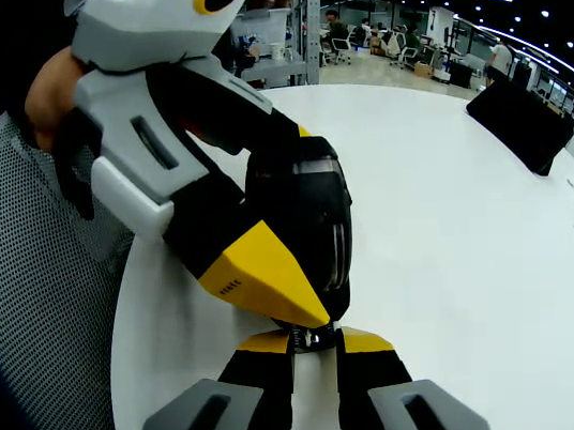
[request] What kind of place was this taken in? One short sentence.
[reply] It's a large open indoor office or workshop space with chairs and desks in the background.
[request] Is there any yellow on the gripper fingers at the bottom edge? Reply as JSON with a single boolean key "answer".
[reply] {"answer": true}
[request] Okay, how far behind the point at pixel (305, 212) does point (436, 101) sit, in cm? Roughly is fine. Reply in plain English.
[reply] Around 28 centimeters, I think.
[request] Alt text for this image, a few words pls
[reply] Grey, black and yellow device over a white table
